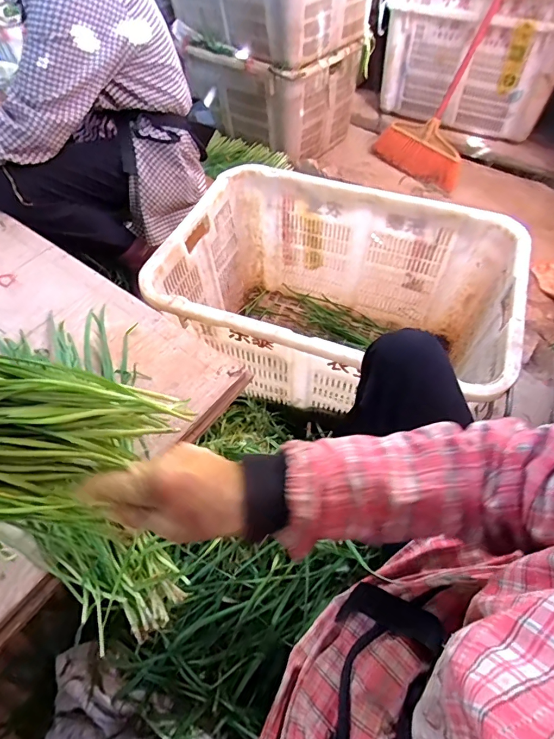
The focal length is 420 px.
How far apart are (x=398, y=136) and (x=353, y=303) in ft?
2.648

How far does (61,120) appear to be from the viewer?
31.25 inches

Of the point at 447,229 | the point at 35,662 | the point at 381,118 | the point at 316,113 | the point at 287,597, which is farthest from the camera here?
the point at 381,118

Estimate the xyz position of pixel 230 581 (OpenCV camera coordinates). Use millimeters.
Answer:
(-63, 284, 563)

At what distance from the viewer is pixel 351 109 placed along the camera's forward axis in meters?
1.597

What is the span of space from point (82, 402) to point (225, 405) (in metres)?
0.273

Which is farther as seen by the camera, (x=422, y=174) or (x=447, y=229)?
(x=422, y=174)

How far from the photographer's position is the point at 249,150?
154.4 cm

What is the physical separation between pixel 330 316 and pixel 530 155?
998 mm

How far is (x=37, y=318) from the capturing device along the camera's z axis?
66.9 centimetres

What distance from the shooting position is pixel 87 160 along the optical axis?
2.882 feet

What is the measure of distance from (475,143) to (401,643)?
170.7 centimetres

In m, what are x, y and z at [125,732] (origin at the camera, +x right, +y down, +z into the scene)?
(-0.212, 0.508, 0.590)

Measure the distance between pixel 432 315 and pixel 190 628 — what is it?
0.875 m

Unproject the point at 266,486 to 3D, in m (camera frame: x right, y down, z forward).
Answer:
(-0.008, 0.089, 0.322)

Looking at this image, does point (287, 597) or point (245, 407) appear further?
point (245, 407)

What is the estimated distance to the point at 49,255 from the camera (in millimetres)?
756

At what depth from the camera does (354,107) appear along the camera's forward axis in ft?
5.261

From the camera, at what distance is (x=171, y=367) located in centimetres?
61.3

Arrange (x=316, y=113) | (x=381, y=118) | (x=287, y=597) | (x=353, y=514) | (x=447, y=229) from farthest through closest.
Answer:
(x=381, y=118), (x=316, y=113), (x=447, y=229), (x=287, y=597), (x=353, y=514)

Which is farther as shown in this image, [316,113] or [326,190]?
[316,113]

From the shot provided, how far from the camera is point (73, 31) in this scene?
734mm

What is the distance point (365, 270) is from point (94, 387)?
848mm
